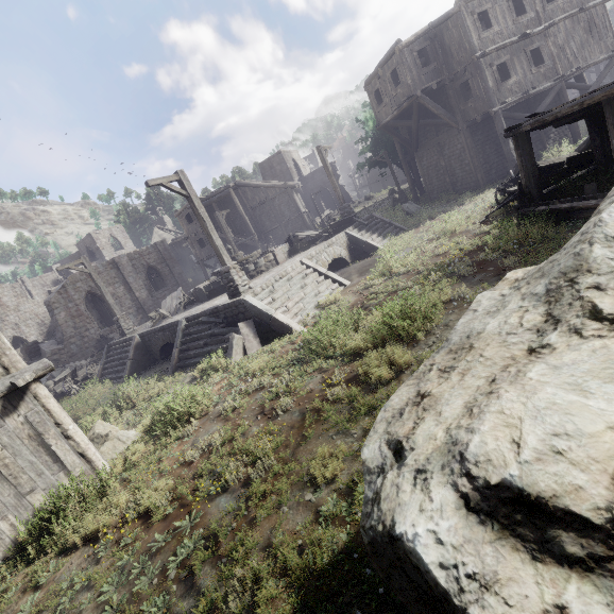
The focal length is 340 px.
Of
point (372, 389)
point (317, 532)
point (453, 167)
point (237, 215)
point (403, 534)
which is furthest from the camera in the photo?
point (237, 215)

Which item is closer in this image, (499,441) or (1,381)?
(499,441)

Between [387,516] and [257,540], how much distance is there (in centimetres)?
326

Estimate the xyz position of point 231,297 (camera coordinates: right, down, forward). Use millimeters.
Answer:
(-2813, -344, 12482)

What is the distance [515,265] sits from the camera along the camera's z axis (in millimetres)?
7840

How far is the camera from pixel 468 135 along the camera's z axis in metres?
20.1

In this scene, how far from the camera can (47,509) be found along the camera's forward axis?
648 cm

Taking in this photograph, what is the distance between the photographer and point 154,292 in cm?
3647

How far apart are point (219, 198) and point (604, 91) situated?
31.9 m

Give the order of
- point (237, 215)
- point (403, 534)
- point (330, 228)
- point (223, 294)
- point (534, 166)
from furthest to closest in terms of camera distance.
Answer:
point (237, 215) → point (330, 228) → point (223, 294) → point (534, 166) → point (403, 534)

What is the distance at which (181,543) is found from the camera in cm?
452

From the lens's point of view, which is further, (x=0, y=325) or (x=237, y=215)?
(x=0, y=325)

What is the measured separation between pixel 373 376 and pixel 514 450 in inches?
179

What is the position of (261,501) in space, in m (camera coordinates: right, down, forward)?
(-0.58, 2.46, 4.36)

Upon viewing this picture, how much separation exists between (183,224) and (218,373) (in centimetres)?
2961

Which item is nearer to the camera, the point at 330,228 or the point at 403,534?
the point at 403,534

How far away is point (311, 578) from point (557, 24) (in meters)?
27.3

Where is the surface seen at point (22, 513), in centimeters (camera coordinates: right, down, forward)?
(-518, 375, 626)

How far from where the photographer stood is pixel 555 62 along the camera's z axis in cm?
1859

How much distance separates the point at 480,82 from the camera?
1796 centimetres

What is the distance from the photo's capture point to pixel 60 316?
29634 mm

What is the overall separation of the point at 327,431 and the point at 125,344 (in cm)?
1515

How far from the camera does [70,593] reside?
178 inches
